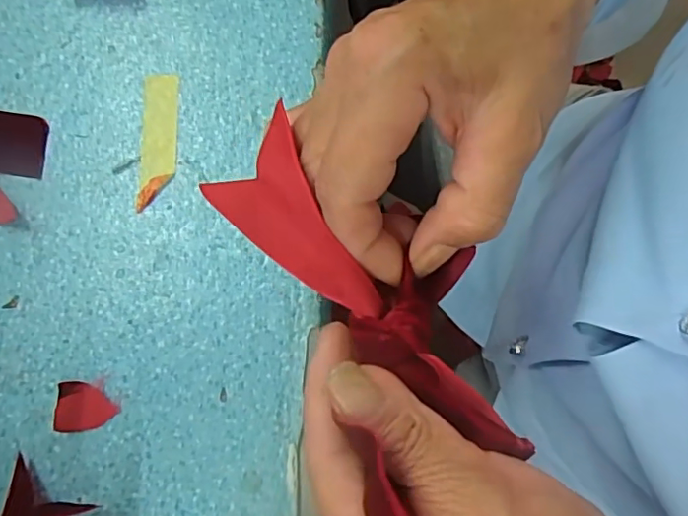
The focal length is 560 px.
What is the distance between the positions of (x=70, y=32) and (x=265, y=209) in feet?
0.621

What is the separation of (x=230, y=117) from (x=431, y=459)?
198 mm

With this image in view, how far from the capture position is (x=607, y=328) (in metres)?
0.194

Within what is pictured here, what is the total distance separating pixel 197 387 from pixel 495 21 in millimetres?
193

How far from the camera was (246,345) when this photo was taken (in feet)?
0.851

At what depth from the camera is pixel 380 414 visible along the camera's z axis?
0.165 m

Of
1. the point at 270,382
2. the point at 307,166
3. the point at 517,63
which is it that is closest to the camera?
the point at 517,63

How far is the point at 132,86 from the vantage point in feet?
0.951

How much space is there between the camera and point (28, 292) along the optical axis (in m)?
0.266

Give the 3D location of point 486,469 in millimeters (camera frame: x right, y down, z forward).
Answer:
(40, 59, 157)

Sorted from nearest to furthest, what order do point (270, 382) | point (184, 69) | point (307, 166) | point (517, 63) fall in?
point (517, 63)
point (307, 166)
point (270, 382)
point (184, 69)

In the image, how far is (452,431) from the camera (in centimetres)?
16.7

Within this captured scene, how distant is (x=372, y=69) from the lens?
0.149 m

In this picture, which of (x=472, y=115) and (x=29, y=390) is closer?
(x=472, y=115)

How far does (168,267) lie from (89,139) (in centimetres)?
8.0

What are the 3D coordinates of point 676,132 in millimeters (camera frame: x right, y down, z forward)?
(115, -44, 194)

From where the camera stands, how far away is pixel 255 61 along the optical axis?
0.956 ft

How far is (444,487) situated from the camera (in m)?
0.154

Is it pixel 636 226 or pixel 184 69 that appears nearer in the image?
pixel 636 226

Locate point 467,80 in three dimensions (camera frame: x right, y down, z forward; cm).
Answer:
(3.4, -4.9, 15.5)

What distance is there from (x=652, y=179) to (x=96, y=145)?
25.0 centimetres

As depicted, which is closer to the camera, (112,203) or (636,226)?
(636,226)

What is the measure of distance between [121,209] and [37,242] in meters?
0.043
